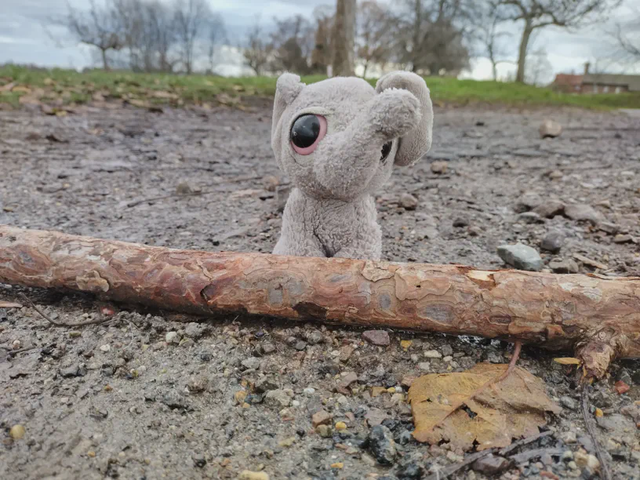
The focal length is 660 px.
Q1. What's the depth to the gray rock at <521, 256>? (Unit: mm) Reply in plain English.
A1. Maybe 563 millimetres.

Q2. What's the depth to the surface at <211, 394>? (Unit: mm) Reply in plain English.
A2. Maybe 390 millimetres.

Q3. What's the depth to the pink eye ring? (Unit: mm) Reply in plain English.
A3. Maybe 442 millimetres.

